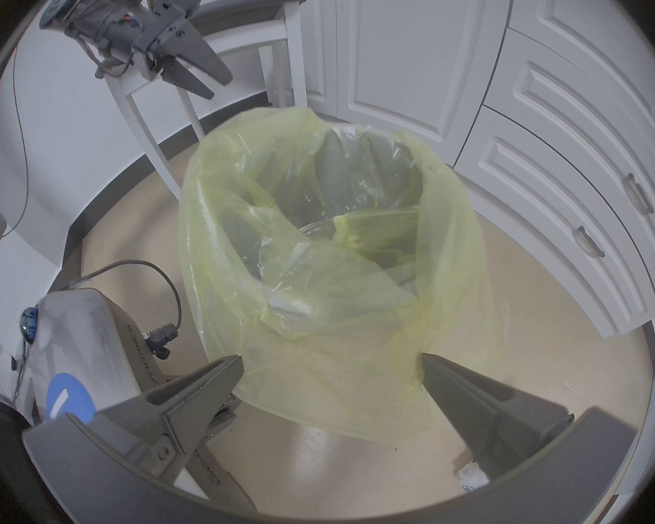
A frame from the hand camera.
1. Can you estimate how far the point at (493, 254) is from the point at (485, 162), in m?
0.222 metres or so.
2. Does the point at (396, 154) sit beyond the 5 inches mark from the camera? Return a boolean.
true
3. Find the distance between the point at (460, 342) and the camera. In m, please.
Depth: 0.297 metres.
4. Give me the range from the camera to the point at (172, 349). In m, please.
It's roughly 0.295 metres from the lens.
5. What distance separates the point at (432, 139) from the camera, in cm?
Its depth is about 39.9 centimetres.
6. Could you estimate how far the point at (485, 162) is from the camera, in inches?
Around 13.3 inches.
